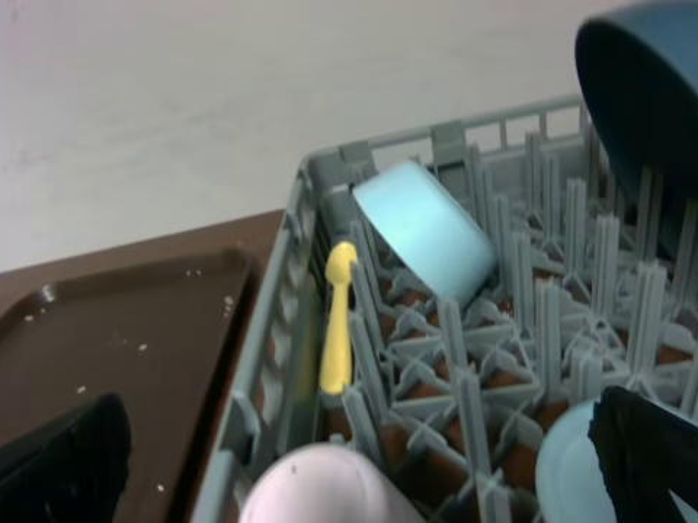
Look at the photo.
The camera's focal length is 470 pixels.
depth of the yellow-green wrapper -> I can't find the yellow-green wrapper in this picture.
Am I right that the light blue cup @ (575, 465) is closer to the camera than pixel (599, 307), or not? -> Yes
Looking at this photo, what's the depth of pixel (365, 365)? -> Roughly 27.9 centimeters.
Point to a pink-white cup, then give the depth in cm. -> (326, 491), 16.7 centimeters
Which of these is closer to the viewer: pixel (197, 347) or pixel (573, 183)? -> Pixel (573, 183) is closer.
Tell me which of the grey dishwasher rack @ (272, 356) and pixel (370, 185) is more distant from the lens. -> pixel (370, 185)
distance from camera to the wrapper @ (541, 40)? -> I can't spot any wrapper.
